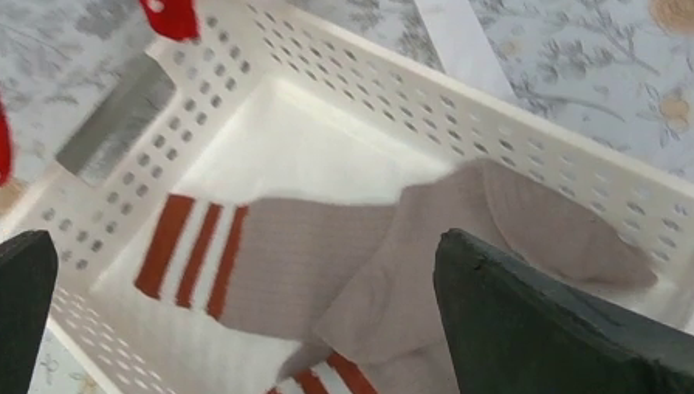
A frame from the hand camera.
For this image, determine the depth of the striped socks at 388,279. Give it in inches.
13.8 inches

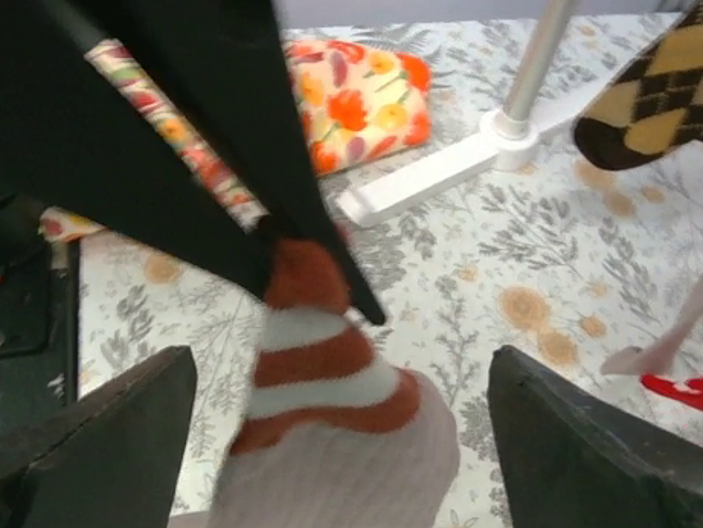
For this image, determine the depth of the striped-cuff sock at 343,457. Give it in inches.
5.6 inches

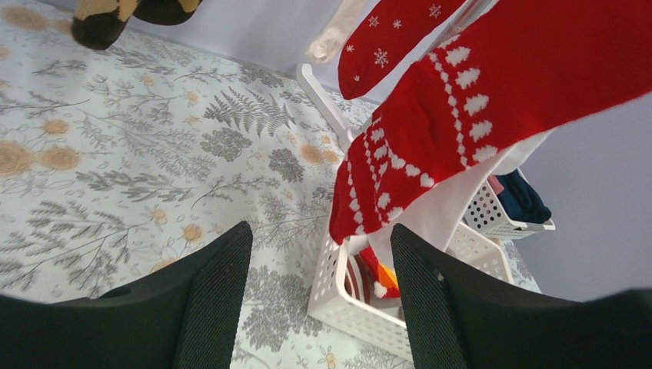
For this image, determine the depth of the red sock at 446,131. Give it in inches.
7.7 inches

